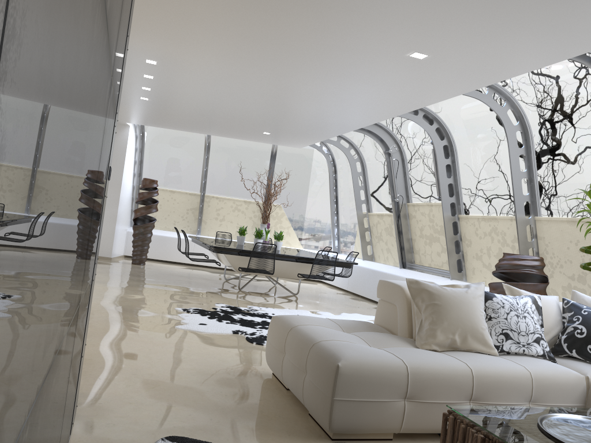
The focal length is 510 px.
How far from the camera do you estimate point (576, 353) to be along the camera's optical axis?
3.72 m

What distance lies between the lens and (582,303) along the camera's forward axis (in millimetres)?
4215

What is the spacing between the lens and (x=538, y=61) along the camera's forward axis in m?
4.45

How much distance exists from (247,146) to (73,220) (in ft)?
36.1

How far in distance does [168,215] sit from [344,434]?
33.0 ft

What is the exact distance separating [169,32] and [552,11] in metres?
3.33

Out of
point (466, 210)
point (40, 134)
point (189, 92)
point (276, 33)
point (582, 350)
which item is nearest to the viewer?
point (40, 134)

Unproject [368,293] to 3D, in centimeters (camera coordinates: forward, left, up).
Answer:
(986, -141, -138)

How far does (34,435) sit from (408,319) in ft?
10.7

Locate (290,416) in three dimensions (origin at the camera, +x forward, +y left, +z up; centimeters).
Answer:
(321, 3, -122)

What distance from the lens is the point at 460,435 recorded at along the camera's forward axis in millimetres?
2319

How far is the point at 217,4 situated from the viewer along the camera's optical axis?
417 centimetres

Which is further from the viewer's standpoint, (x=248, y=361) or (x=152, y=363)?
(x=248, y=361)

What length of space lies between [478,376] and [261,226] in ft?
22.1

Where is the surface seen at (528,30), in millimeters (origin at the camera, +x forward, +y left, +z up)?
(3891, -1775, 1450)

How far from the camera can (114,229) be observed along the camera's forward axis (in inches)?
429

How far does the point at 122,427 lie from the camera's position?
271 centimetres

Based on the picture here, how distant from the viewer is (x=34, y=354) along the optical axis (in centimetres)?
77

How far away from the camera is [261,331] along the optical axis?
5614 millimetres

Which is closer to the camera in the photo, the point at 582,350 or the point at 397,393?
the point at 397,393

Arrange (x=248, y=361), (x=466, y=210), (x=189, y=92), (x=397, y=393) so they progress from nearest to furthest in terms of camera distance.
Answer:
1. (x=397, y=393)
2. (x=248, y=361)
3. (x=189, y=92)
4. (x=466, y=210)

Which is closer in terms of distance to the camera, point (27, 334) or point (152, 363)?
point (27, 334)

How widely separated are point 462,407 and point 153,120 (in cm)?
879
